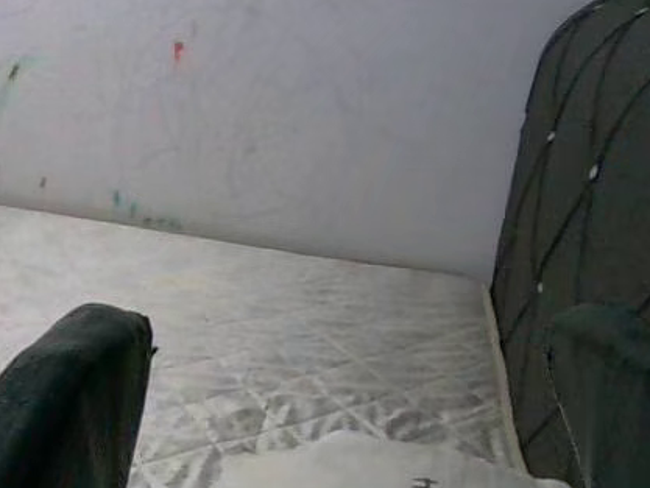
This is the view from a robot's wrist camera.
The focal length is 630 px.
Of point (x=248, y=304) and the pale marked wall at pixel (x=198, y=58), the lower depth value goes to point (x=248, y=304).
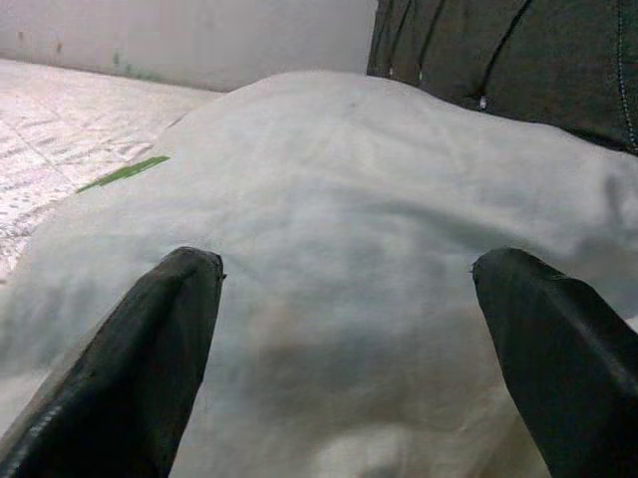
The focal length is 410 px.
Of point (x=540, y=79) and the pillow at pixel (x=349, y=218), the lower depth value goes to the pillow at pixel (x=349, y=218).
